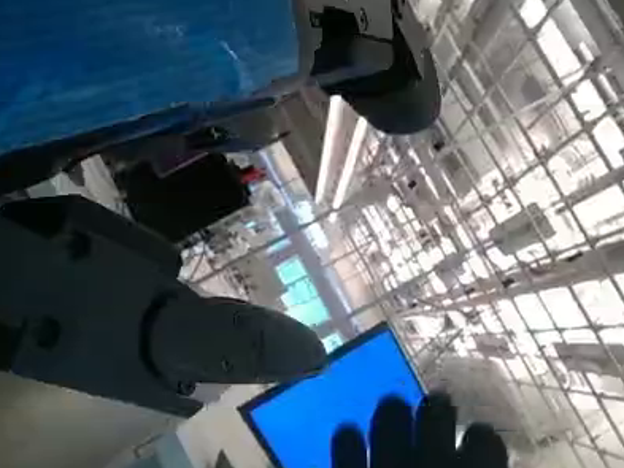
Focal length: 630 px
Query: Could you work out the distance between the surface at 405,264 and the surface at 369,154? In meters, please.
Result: 1.05 m
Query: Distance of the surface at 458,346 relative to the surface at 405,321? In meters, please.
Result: 0.58 m
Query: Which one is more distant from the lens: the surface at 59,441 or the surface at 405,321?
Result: the surface at 405,321
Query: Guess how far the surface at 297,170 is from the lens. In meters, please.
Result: 5.31 m
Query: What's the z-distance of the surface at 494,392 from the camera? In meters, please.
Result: 5.77 m
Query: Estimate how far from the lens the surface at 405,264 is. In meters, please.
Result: 5.71 m
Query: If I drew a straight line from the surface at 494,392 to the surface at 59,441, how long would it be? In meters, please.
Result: 4.60 m
